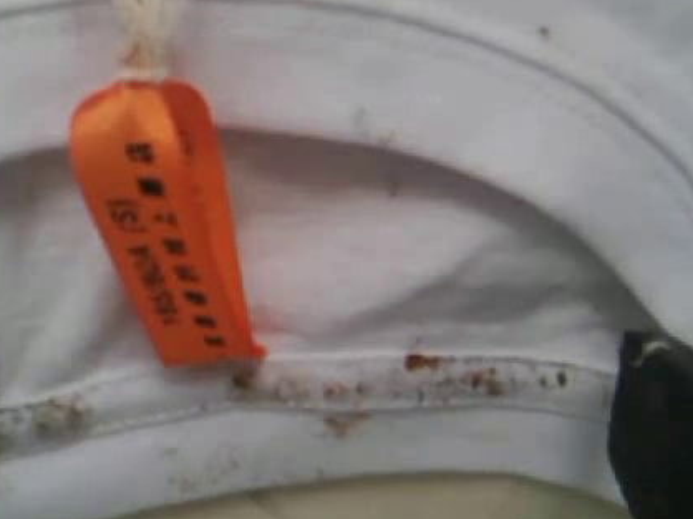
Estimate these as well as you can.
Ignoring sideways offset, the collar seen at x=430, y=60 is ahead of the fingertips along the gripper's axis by 0.5 inches.
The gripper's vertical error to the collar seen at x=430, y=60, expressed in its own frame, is 1.8 inches up.
